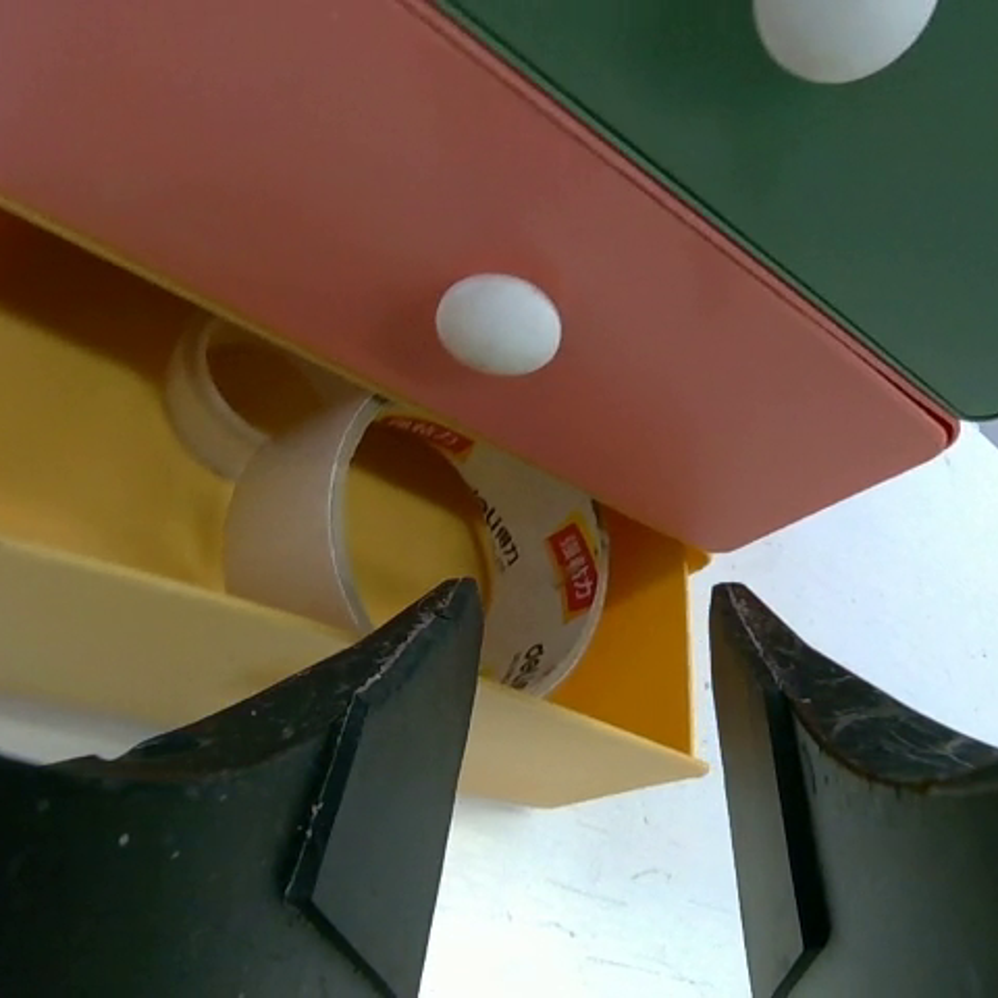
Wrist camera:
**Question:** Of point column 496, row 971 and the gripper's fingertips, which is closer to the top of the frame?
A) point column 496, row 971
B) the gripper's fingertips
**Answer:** B

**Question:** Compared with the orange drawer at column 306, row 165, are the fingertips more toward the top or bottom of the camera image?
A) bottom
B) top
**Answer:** A

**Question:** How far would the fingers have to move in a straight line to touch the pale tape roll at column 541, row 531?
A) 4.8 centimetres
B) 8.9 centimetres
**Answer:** B

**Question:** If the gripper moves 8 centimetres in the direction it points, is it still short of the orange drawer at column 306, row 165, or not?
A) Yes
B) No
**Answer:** B

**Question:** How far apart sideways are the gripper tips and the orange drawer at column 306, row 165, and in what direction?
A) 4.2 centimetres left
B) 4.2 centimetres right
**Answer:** A

